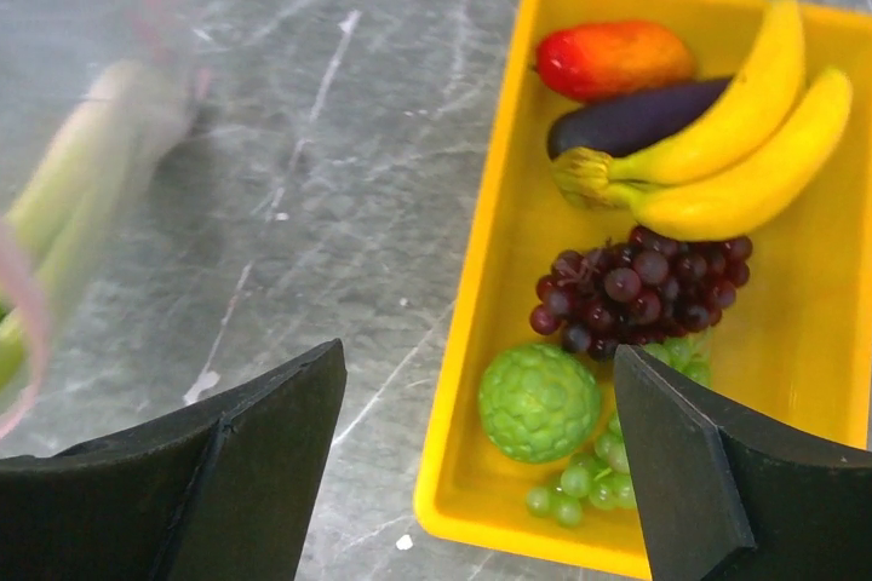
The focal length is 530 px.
The green round fruit at (538, 386), left of the hand or right of it?
Answer:
right
Tell me the gap between the fingertips and the yellow rectangular plastic tray at (791, 339). Measure in cm.
Answer:
29.3
I'd like the distance from the camera to the green round fruit at (538, 386). Measure in cm.
Answer:
29.4
